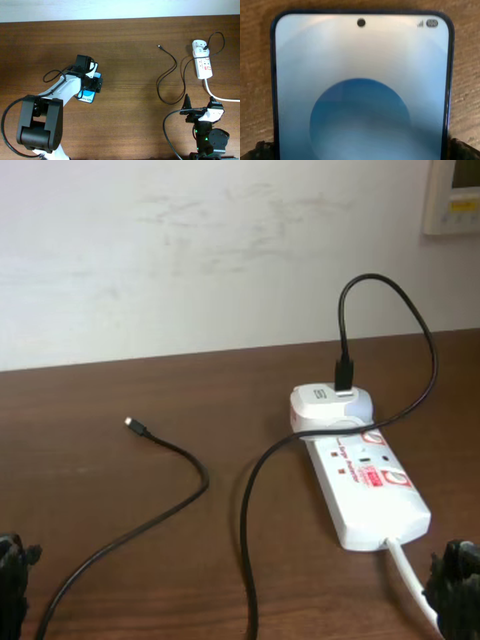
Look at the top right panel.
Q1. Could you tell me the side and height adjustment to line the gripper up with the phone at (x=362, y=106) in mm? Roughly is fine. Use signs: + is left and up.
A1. [0, 27]

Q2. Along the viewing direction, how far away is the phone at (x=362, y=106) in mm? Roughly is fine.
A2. 83

